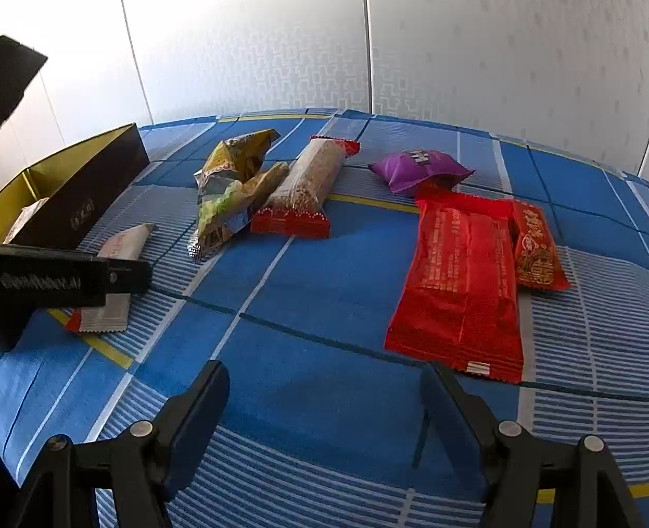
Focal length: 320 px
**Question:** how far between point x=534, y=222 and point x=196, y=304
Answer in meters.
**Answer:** 0.198 m

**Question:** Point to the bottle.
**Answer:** Can't see any bottle

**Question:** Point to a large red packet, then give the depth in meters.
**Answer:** x=461, y=278, 0.139 m

